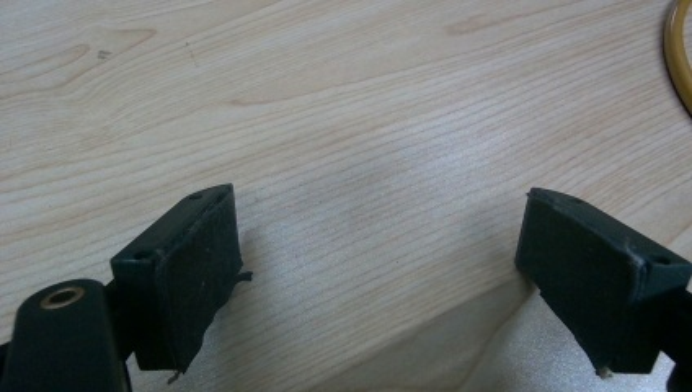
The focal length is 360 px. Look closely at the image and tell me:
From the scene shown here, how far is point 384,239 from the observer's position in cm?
12.7

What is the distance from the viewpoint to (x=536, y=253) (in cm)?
9.2

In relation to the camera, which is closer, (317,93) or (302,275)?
(302,275)

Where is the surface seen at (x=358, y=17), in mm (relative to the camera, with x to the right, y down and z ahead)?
(6, -84, 165)

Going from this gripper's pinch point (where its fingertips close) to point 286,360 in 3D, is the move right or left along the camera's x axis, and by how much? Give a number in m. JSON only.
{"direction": "left", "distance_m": 0.029}

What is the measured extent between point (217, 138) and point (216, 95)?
0.067 feet

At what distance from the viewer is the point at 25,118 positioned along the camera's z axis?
0.140m

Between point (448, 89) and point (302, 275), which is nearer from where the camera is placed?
point (302, 275)

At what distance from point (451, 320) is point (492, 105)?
0.294 ft

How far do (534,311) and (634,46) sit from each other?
0.137 m

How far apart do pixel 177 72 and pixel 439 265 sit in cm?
13.3

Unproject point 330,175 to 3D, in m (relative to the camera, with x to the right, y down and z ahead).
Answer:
(-0.006, -0.008, 0.135)

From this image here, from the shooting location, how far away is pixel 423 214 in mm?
130

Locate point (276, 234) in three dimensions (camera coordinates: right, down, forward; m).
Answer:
(-0.025, 0.014, 0.126)

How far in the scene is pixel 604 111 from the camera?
0.149 metres

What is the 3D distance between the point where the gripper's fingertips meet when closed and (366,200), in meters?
0.019

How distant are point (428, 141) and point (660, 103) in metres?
0.105

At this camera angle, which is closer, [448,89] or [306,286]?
[306,286]

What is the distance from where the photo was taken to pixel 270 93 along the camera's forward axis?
0.483ft

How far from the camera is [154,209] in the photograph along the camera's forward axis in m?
0.128

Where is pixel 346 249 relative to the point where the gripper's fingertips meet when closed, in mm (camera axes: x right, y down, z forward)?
(-9, 11, 11)

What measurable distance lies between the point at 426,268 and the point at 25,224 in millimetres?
141

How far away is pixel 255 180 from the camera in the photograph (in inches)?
5.23

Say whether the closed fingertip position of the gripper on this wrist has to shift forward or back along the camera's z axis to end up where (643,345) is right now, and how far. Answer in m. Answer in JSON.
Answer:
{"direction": "back", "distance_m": 0.045}

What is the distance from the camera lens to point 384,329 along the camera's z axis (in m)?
0.116
